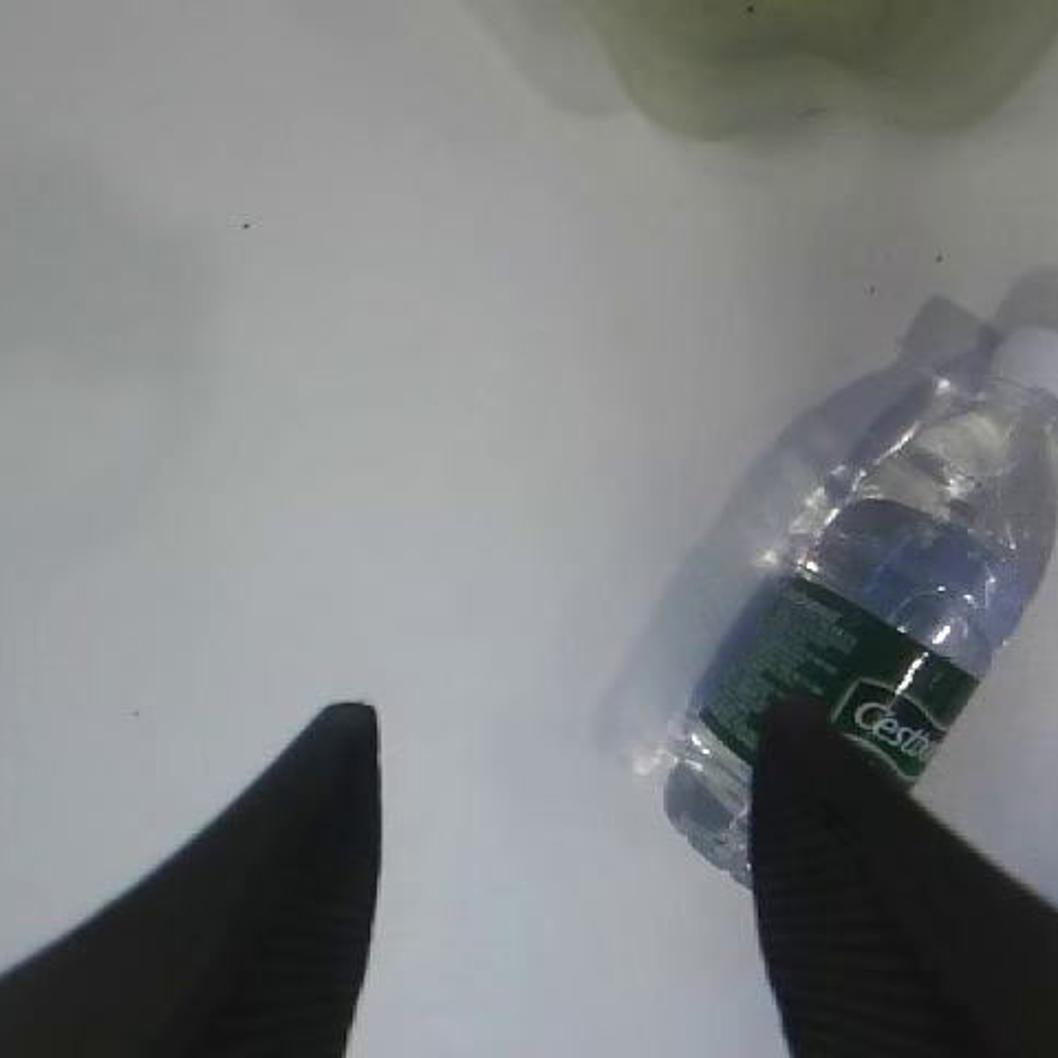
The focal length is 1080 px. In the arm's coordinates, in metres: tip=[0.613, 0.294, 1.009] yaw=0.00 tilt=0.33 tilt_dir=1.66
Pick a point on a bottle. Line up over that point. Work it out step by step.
Bottle: at (898, 640)
Where the gripper would land: (579, 562)
Gap right in the picture ≈ 0.086 m
Gap up in the picture ≈ -0.014 m
Picture right, in the arm's axes = (cos(yaw), sin(yaw)) = (cos(0.00), sin(0.00)) = (1.000, 0.000)
Picture up, in the arm's axes = (-sin(yaw), cos(yaw)) = (0.000, 1.000)
Move = gap right · picture right + gap up · picture up = 0.086 · (1.000, 0.000) + (-0.014) · (0.000, 1.000) = (0.086, -0.014) m
New position = tip + move = (0.613, 0.294) + (0.086, -0.014) = (0.699, 0.280) m
Length of the move = √(0.086² + (-0.014)²) = 0.087 m
Lined up to begin with (within 0.02 m)? 0.087 ≥ 0.02, so no
